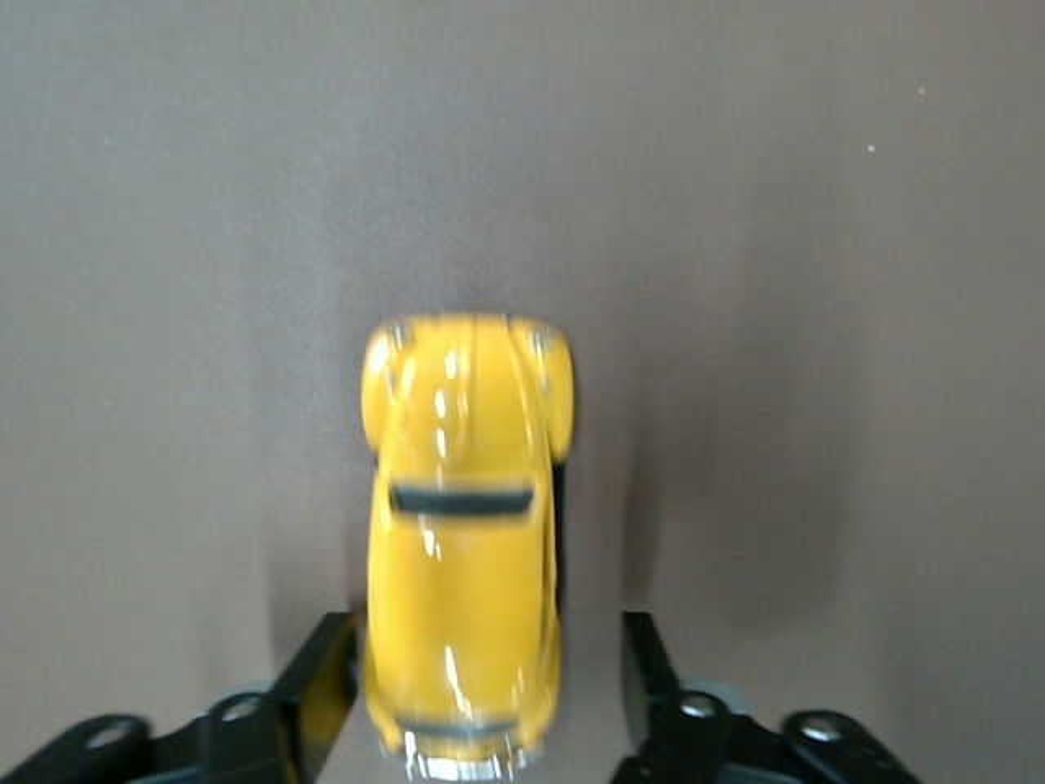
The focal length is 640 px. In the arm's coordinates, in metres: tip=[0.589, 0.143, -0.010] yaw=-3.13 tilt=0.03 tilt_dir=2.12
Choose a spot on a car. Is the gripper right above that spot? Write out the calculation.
Car: pixel (466, 539)
Where the gripper would land: (487, 638)
Gap right in the picture ≈ -0.002 m
Gap up in the picture ≈ 0.038 m
Picture right, in the arm's axes = (cos(yaw), sin(yaw)) = (cos(-3.13), sin(-3.13)) = (-1.000, -0.012)
Picture up, in the arm's axes = (-sin(yaw), cos(yaw)) = (0.012, -1.000)
Move = gap right × picture right + gap up × picture up = -0.002 × (-1.000, -0.012) + 0.038 × (0.012, -1.000) = (0.002, -0.038) m
Goal = tip + move = (0.589, 0.143) + (0.002, -0.038) = (0.591, 0.105) m
Length of the move = √(0.002² + (-0.038)²) = 0.038 m
Lined up (within 0.02 m)? 0.038 ≥ 0.02, so no
